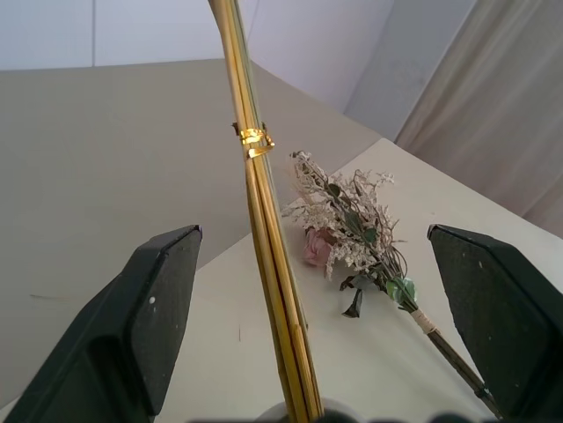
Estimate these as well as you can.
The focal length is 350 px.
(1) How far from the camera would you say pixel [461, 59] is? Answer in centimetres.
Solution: about 131.8 cm
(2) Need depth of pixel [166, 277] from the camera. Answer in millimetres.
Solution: about 77 mm
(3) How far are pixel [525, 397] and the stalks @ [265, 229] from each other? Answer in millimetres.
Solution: about 66 mm
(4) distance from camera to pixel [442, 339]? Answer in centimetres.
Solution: about 30.7 cm
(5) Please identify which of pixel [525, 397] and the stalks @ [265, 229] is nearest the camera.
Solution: pixel [525, 397]
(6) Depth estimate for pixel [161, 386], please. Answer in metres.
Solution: about 0.073 m
